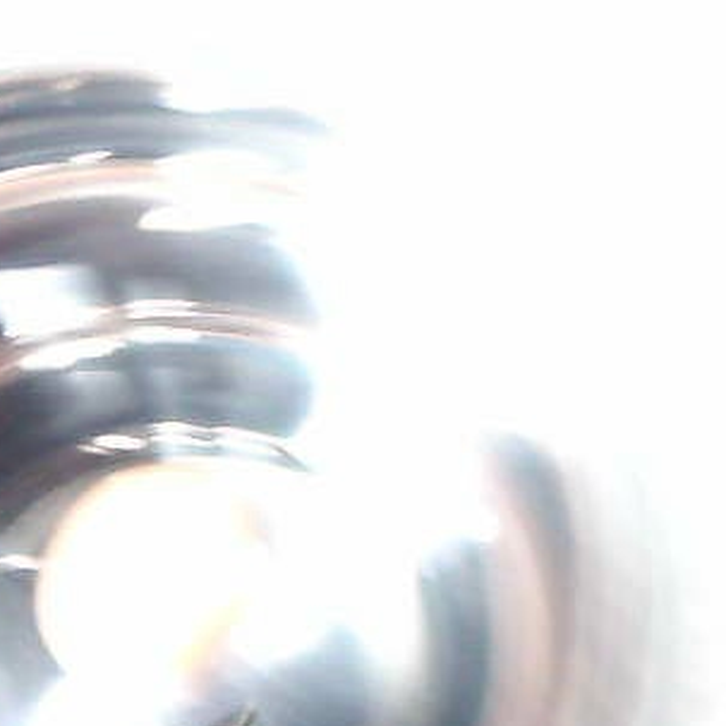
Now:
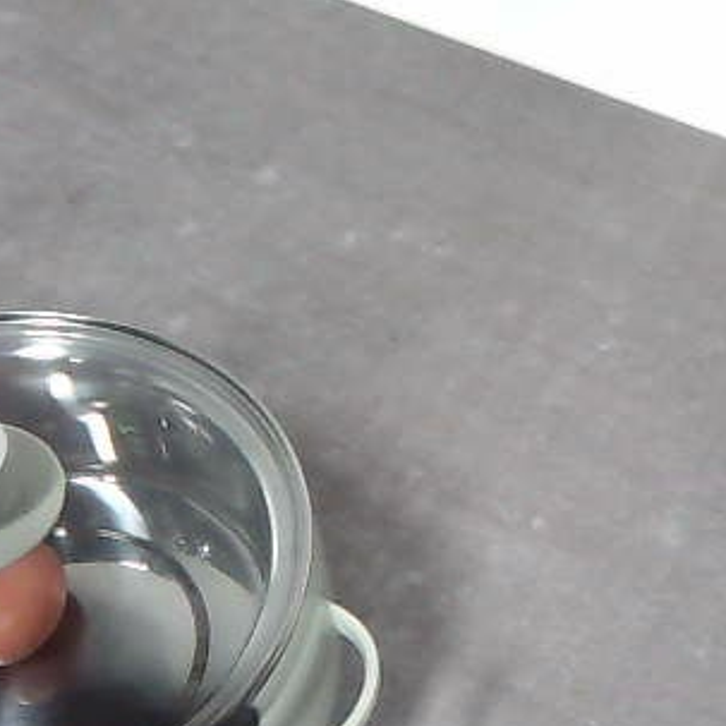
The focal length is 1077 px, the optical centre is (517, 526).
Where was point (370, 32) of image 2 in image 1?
out of view
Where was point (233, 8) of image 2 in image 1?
out of view
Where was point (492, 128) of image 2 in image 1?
out of view
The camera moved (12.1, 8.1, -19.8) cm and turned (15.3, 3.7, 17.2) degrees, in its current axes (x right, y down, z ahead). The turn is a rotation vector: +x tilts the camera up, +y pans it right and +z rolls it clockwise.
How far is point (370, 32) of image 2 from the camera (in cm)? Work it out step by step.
Same point in image 1: out of view, so can't triangulate
Depth by eye ≈ 80.9 cm
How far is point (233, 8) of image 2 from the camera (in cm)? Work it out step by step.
Same point in image 1: out of view, so can't triangulate
Depth by eye ≈ 80.9 cm
